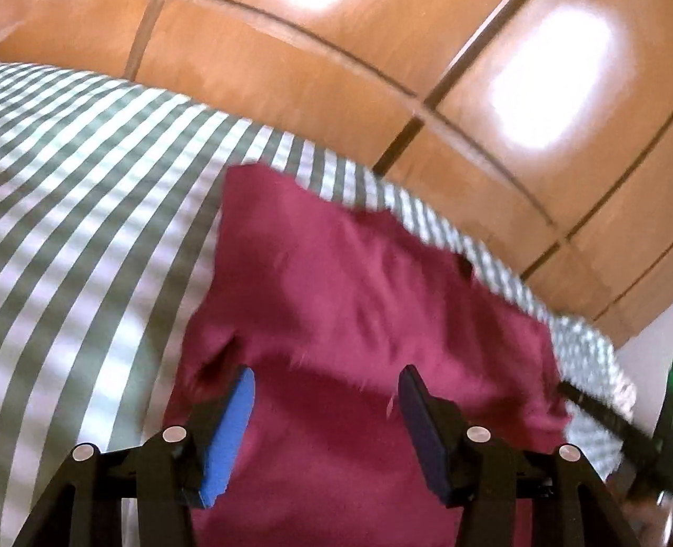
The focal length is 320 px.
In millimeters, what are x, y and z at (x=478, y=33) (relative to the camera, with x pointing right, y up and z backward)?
(183, 310, -302)

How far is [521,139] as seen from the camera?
15.81 inches

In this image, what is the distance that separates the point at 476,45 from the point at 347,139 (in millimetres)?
225

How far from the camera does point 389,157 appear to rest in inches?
17.01

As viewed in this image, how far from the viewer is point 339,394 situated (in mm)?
175

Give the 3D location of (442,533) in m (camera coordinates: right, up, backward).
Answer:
(0.065, -0.153, -0.140)

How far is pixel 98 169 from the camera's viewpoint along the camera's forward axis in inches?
7.52

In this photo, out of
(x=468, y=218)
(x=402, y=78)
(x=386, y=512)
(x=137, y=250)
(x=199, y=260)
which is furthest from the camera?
(x=468, y=218)

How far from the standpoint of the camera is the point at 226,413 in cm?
8.1

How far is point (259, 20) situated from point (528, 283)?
2.208 ft

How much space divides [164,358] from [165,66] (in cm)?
38.5

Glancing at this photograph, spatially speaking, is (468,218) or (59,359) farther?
(468,218)

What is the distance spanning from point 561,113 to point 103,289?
57.5cm

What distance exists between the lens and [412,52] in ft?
1.086

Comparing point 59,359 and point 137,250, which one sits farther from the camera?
point 137,250

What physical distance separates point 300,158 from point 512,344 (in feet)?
0.997

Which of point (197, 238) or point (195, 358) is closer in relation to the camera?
point (195, 358)

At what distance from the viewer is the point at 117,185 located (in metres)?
0.193

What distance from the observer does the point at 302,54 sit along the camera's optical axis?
332mm

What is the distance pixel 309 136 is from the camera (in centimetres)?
40.9

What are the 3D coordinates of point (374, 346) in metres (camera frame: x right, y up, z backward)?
(0.022, -0.042, -0.185)

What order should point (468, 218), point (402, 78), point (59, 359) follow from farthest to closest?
point (468, 218) > point (402, 78) > point (59, 359)

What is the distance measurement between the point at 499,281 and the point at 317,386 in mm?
387
